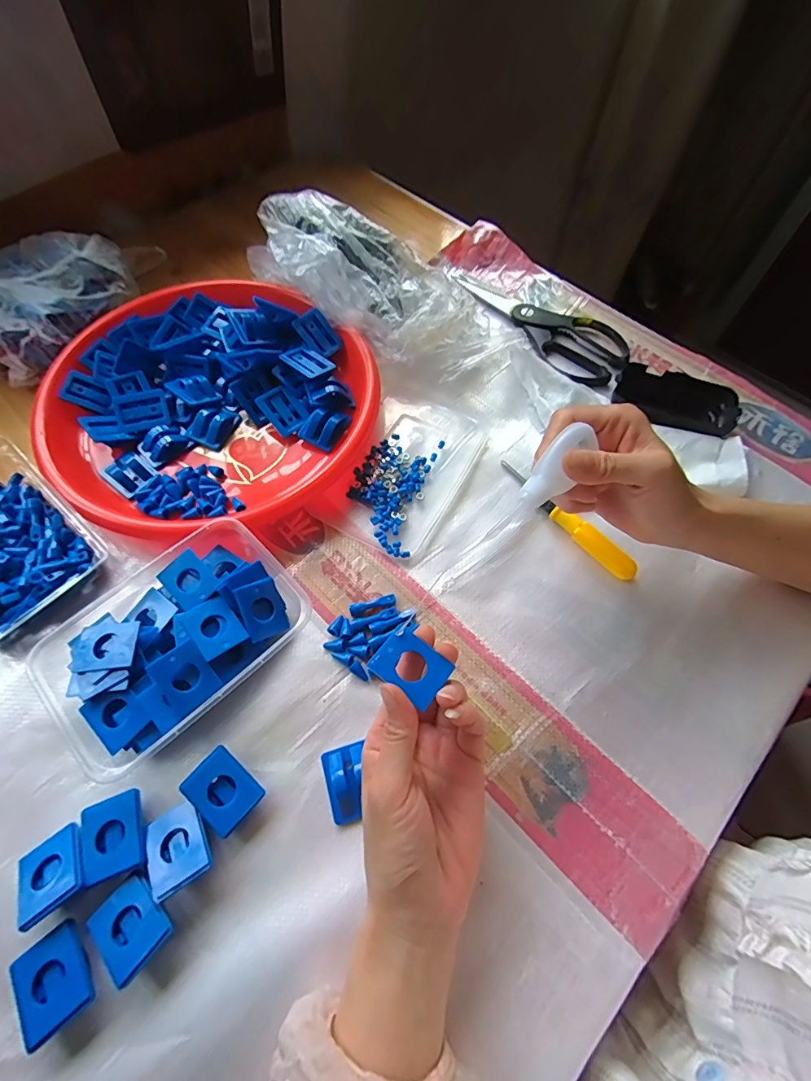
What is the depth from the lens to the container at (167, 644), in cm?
33.6
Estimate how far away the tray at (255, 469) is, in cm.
42.7
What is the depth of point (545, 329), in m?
0.503
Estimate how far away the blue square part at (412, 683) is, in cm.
26.2
